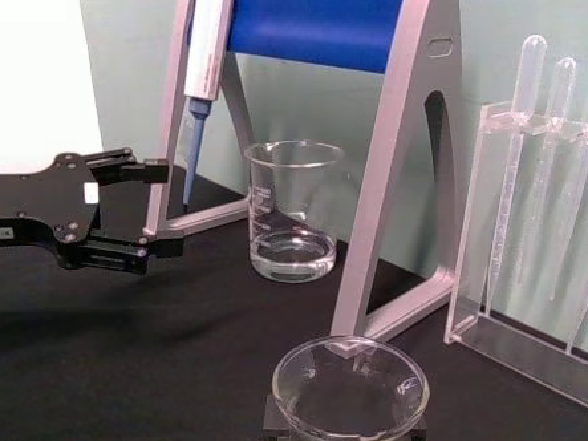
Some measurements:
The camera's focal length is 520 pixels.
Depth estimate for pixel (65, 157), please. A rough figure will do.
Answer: Approximately 370mm.
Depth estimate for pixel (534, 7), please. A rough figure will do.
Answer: Approximately 372mm.
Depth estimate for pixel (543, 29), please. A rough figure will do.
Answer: Approximately 371mm.
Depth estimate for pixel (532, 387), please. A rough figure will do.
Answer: Approximately 357mm.
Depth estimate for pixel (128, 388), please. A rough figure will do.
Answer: Approximately 359mm.
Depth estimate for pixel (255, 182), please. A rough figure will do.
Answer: Approximately 473mm.
